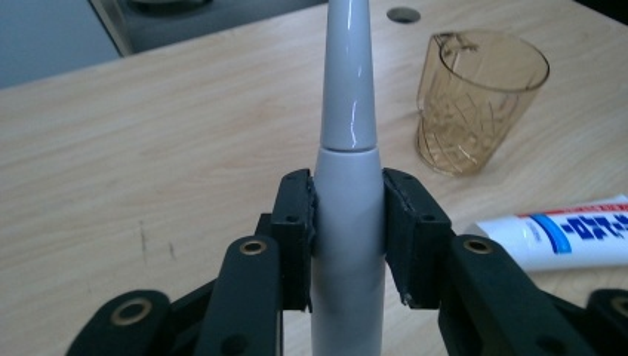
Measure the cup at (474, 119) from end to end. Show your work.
Real size: about 12.0 cm
Edges: (462, 174), (495, 31)
Size in the image = sqrt((495 - 462)^2 + (174 - 31)^2) = 147 px
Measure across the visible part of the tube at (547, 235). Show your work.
Real size: about 4.1 cm
Edges: (546, 211), (550, 269)
Size in the image = sqrt((550 - 546)^2 + (269 - 211)^2) = 58 px
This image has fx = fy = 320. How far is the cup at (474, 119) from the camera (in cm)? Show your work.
Depth = focal length * real size / size in the image = 320 * 12.0 / 147 = 26.1 cm
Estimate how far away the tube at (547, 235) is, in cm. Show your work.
Depth = focal length * real size / size in the image = 320 * 4.1 / 58 = 22.6 cm
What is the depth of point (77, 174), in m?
0.305
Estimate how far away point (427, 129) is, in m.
0.279
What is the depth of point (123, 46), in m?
1.229
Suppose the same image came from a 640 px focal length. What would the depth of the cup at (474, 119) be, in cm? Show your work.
Depth = focal length * real size / size in the image = 640 * 12.0 / 147 = 52.2 cm
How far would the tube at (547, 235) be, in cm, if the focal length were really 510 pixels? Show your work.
Depth = focal length * real size / size in the image = 510 * 4.1 / 58 = 36.1 cm
